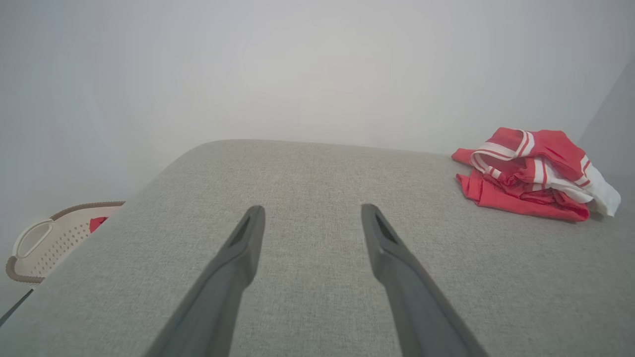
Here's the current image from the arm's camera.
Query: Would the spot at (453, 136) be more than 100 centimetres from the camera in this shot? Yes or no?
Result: no
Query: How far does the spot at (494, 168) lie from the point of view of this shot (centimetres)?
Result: The camera is 36.0 centimetres from the spot at (494, 168).
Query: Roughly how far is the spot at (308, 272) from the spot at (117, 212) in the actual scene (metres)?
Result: Around 0.279 metres.
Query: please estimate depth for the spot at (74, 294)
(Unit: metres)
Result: About 0.216 metres.
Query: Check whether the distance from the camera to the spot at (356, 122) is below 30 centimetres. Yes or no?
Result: no
